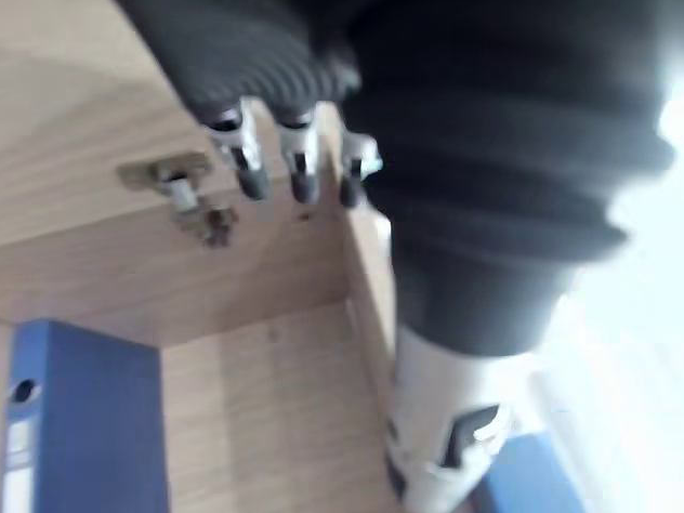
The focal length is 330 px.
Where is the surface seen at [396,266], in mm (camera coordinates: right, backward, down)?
(17, -104, 3)

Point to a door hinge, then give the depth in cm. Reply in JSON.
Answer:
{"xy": [191, 197], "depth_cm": 21.3}

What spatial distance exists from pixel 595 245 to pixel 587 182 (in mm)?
13

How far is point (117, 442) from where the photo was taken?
1.270 feet

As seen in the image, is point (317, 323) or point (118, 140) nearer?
point (118, 140)

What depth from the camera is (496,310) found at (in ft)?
0.310

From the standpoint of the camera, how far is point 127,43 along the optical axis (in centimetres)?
14.3

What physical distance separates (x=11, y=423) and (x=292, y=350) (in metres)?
0.300

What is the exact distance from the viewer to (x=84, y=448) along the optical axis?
1.120ft

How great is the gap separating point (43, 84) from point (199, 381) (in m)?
0.439

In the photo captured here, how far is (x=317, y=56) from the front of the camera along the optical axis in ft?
0.184

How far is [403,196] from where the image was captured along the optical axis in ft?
0.232

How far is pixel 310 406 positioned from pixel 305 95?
0.468 m

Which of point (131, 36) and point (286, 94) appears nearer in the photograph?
point (286, 94)

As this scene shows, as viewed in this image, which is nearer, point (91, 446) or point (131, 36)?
point (131, 36)

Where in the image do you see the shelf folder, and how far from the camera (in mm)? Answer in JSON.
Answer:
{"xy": [83, 429], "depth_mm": 348}

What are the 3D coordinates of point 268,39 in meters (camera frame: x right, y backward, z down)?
(-0.012, -0.054, -0.035)

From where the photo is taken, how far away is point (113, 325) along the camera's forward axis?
394mm

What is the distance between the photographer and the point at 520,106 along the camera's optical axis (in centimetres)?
6.0
